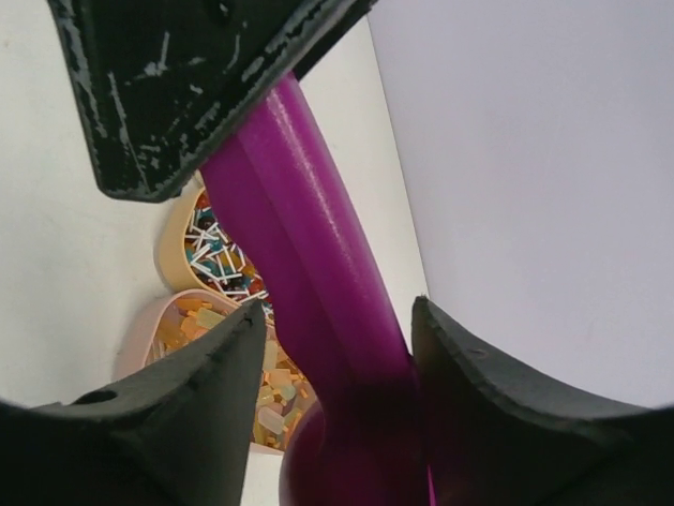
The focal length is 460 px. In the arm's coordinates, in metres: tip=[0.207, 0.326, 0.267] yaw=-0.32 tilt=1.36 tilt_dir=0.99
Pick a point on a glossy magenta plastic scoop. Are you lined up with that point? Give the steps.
Glossy magenta plastic scoop: at (355, 463)
Spot straight below the gripper: (38, 366)
Gap right in the image ≈ -0.023 m, after correcting for the viewing angle (in raw pixels, the point is right of the landing spot)
Gap up in the image ≈ -0.043 m
Image right, in the arm's axes = (cos(yaw), sin(yaw)) = (cos(-0.32), sin(-0.32)) = (0.949, -0.315)
Image up, in the arm's axes = (-sin(yaw), cos(yaw)) = (0.315, 0.949)
Move = gap right × image right + gap up × image up = -0.023 × (0.949, -0.315) + (-0.043) × (0.315, 0.949) = (-0.035, -0.034) m
New position = tip + move = (0.207, 0.326) + (-0.035, -0.034) = (0.172, 0.292) m
Distance to move = √((-0.035)² + (-0.034)²) = 0.049 m
Lined up (within 0.02 m)? 0.049 ≥ 0.02, so no
